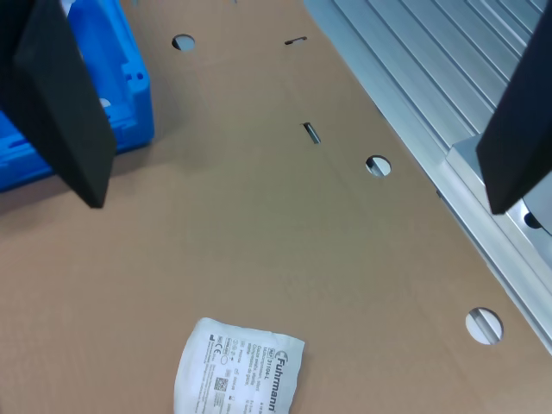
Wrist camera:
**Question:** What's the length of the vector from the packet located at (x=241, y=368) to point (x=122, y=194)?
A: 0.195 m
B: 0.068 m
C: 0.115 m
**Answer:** A

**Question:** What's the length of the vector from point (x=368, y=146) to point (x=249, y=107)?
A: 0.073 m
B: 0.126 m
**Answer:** B

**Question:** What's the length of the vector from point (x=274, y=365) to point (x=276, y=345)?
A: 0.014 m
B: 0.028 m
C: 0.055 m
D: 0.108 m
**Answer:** A

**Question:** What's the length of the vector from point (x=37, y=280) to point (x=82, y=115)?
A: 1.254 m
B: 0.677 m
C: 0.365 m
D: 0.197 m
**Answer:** C

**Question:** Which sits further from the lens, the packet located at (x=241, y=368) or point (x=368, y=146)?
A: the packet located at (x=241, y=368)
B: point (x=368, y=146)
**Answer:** B

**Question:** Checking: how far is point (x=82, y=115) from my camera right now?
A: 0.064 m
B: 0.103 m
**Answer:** B

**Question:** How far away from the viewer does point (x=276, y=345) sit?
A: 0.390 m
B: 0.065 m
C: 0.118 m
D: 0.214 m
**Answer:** A

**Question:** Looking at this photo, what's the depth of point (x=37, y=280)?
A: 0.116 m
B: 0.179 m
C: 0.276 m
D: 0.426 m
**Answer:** D

